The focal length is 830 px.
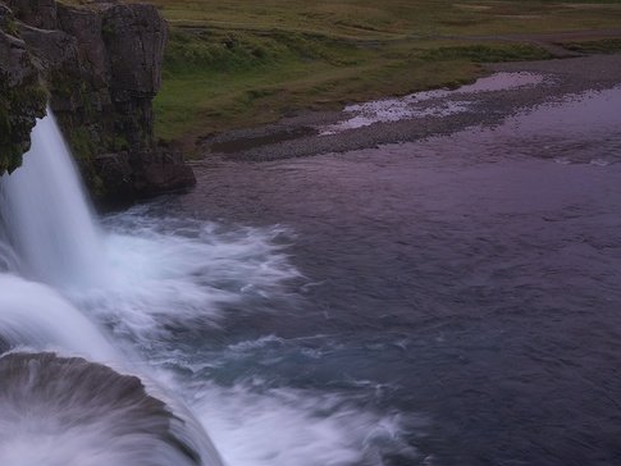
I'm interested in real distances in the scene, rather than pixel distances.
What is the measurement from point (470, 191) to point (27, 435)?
83.3 feet

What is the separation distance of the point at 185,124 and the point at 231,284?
73.9 feet

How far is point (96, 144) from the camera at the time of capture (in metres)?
33.2

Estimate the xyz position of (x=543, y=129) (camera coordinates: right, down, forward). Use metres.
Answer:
(12.58, -5.80, 47.62)

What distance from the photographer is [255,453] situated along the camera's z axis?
14852mm

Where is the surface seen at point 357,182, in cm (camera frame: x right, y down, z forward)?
(184, -213, 3473)

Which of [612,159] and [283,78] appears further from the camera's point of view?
[283,78]

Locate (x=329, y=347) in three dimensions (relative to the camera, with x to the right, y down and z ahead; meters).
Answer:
(0.35, 2.54, 19.32)

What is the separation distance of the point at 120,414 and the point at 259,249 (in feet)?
51.1

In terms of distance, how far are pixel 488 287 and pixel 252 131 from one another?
943 inches

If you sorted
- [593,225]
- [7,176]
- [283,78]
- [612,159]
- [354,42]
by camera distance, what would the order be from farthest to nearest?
[354,42], [283,78], [612,159], [593,225], [7,176]

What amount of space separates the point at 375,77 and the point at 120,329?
4656 centimetres

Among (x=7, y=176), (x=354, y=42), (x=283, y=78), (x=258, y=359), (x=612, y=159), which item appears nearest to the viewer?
(x=258, y=359)

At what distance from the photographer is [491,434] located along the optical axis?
1574 centimetres

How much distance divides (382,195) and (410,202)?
56.4 inches

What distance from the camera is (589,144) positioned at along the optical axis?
43.8 meters

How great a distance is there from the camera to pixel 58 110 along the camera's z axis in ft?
102

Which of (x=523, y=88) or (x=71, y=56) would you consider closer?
(x=71, y=56)

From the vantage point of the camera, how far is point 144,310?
21583 millimetres

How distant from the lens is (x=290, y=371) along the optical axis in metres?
18.2

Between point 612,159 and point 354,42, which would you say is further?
point 354,42

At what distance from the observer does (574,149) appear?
139ft

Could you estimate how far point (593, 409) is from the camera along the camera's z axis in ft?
54.8
